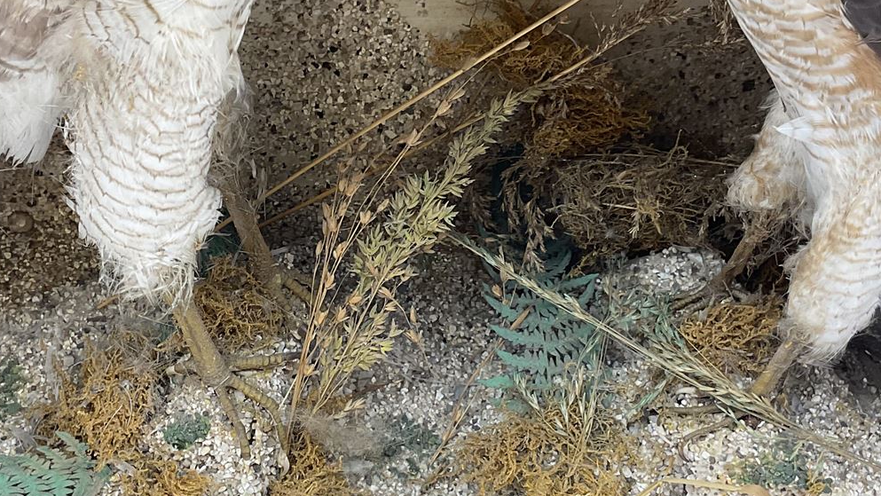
Operator: the depth at the twig at [705, 377], in centimeters?
Robot: 36.1 centimetres
Operator: From where this photo was taken, how far away is the spot at pixel [427, 47], in centimeters?
Robot: 42.1 centimetres
Operator: How far back from the lens is the dried foliage at [379, 257], in centimeters?
Robot: 32.2 centimetres
Operator: Farther one, the spot at pixel [876, 220] or the spot at pixel [33, 403]?
Robot: the spot at pixel [33, 403]
Operator: The spot at pixel [98, 420] — depth, in centimeters?
Robot: 35.6 centimetres
Operator: How far is the dried foliage at [379, 257] from the twig at [705, 377], in centimeters?
Robot: 11.9 centimetres
